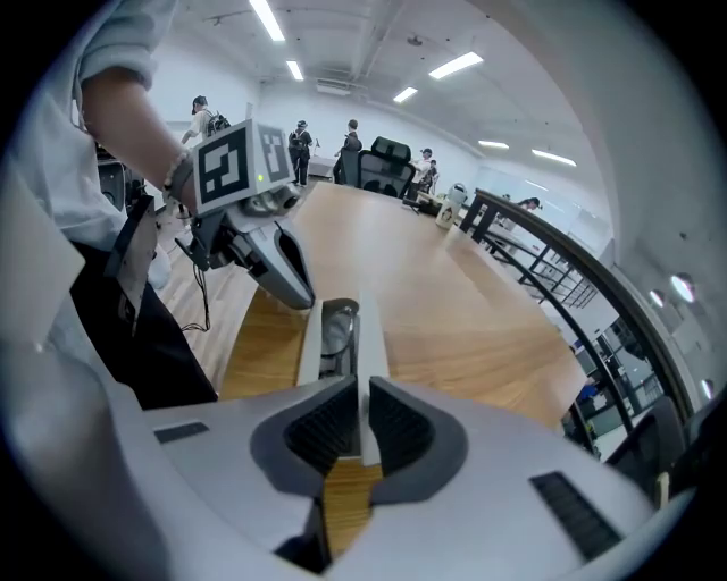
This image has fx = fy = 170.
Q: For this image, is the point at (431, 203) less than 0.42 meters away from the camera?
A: No
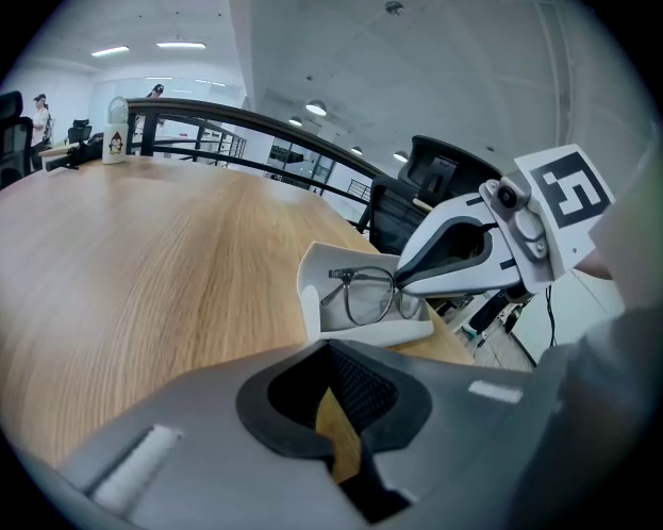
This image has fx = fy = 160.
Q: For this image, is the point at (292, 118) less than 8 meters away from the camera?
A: Yes
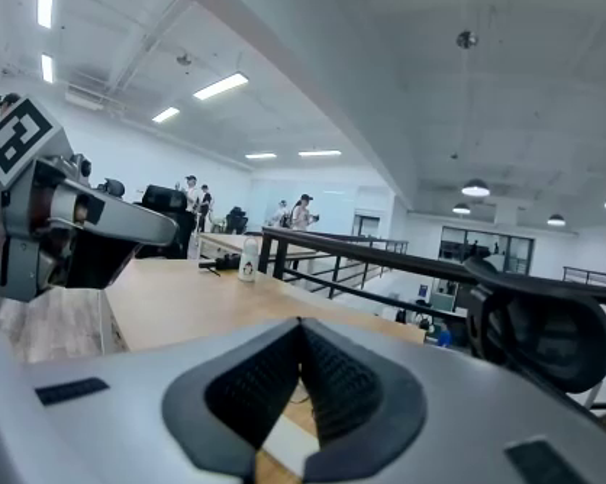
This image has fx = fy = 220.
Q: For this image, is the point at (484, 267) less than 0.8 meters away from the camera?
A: Yes
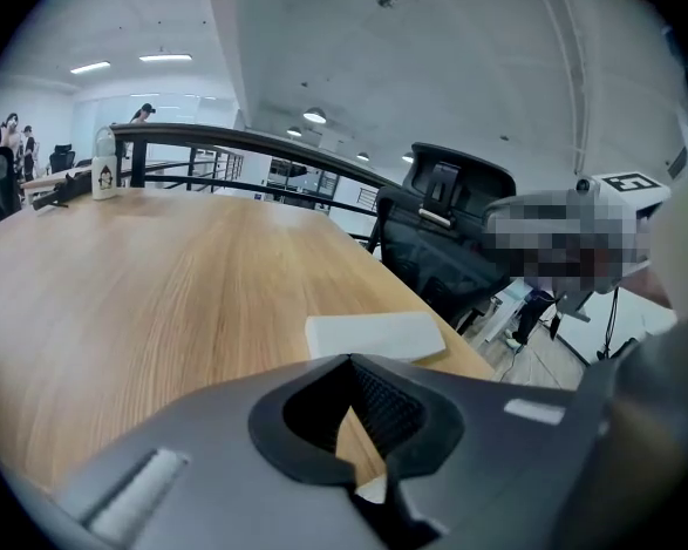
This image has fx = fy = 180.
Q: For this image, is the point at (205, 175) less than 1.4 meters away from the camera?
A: No
